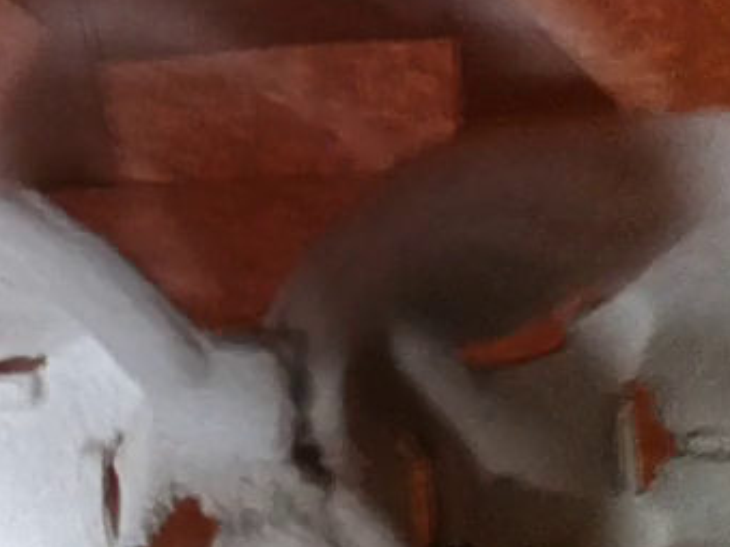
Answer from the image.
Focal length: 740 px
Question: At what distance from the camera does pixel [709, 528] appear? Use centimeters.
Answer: I'd estimate 10.9 centimeters.

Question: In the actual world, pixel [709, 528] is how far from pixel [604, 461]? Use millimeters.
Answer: 22 millimeters

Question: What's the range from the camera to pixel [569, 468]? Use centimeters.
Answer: I'd estimate 11.3 centimeters.

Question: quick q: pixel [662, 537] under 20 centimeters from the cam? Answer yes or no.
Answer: yes

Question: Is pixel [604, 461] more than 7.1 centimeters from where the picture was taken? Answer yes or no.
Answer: yes

